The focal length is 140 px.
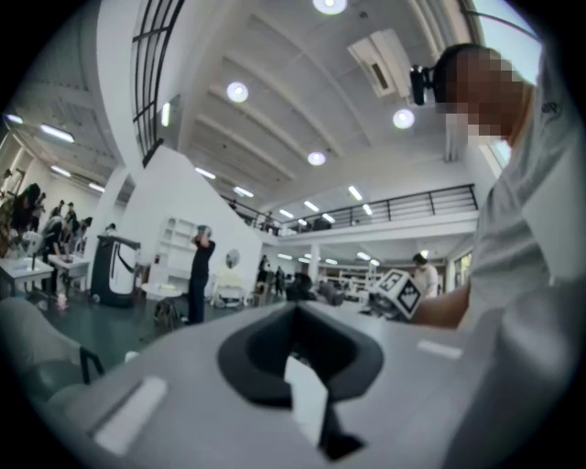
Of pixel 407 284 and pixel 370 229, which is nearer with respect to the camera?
pixel 407 284

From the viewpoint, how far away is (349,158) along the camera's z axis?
200.91 inches

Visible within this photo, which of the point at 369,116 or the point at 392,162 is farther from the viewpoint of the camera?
the point at 392,162

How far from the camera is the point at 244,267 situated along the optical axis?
3.953m

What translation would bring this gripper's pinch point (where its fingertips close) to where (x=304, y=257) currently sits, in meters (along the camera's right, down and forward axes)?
(0.625, 1.387, 8.133)

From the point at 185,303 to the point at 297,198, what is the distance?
20.135 ft

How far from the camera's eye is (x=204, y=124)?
13.418 ft

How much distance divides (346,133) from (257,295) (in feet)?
20.686

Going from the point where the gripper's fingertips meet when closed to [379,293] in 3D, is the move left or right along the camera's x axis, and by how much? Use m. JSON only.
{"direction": "right", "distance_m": 0.174}

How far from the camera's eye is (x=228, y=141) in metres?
5.147

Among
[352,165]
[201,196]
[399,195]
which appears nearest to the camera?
[201,196]

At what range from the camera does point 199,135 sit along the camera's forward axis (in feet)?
15.271

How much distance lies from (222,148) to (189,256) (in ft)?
17.841

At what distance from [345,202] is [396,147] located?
13.524 ft

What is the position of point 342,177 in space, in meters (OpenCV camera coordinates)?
(1.989, -2.319, 5.204)

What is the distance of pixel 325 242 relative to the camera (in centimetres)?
484.4

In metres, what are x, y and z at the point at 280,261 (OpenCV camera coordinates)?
(-0.799, 1.645, 8.131)

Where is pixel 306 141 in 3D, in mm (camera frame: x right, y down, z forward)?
(515, -3889, 5136)

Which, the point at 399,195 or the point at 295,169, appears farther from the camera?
the point at 295,169

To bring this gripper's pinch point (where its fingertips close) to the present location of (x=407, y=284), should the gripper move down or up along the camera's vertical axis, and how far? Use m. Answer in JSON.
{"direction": "down", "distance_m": 0.043}

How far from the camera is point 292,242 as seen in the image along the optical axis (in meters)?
6.071

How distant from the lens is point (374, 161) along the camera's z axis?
4305mm

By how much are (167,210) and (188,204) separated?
0.534 m

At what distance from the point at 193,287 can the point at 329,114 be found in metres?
5.897

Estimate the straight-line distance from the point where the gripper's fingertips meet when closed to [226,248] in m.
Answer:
3.952

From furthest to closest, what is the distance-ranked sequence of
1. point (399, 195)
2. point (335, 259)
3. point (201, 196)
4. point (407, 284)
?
point (335, 259)
point (399, 195)
point (201, 196)
point (407, 284)

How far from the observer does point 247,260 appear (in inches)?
159.44
